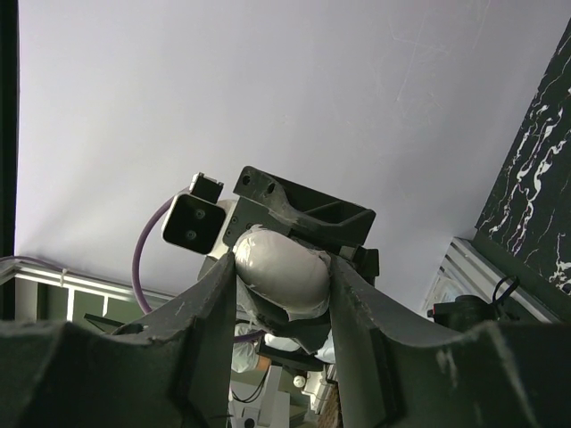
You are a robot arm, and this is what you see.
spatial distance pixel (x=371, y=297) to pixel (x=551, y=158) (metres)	0.582
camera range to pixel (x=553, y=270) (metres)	0.472
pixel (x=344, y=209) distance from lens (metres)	0.220
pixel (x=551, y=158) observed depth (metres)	0.524
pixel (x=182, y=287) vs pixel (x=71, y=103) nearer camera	pixel (x=71, y=103)
